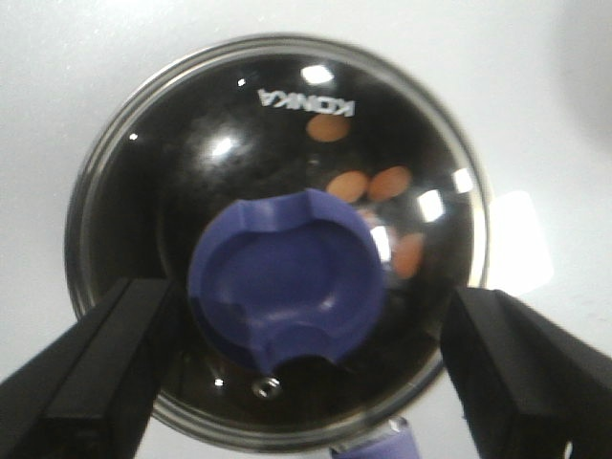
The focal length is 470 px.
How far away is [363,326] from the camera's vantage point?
149 millimetres

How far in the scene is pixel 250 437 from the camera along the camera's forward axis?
20.0cm

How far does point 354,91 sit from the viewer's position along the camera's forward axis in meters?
0.195

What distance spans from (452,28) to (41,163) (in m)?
0.251

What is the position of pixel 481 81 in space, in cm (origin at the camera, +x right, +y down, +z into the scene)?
(10.3, -7.5, 27.9)

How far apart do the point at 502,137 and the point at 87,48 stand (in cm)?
24.7

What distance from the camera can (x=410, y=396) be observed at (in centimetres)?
20.5

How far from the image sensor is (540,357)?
84mm

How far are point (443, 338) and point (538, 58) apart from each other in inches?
9.10

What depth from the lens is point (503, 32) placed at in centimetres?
27.7

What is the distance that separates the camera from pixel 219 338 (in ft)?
0.478

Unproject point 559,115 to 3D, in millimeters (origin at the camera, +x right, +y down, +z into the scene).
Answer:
(151, -56, 283)

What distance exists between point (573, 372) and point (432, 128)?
0.131 meters

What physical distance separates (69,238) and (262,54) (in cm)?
10.8

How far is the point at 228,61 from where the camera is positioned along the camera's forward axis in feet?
0.624

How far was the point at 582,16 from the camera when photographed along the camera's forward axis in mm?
277

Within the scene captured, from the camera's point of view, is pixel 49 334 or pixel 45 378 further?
pixel 49 334

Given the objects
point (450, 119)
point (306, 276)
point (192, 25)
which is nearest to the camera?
point (306, 276)

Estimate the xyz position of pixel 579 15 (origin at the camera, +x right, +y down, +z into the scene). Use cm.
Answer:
(16.0, -11.3, 27.7)

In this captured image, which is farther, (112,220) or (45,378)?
(112,220)

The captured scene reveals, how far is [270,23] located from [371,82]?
106mm

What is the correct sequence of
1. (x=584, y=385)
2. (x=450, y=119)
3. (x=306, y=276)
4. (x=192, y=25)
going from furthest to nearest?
(x=192, y=25) > (x=450, y=119) > (x=306, y=276) > (x=584, y=385)

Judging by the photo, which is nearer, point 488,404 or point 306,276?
point 488,404
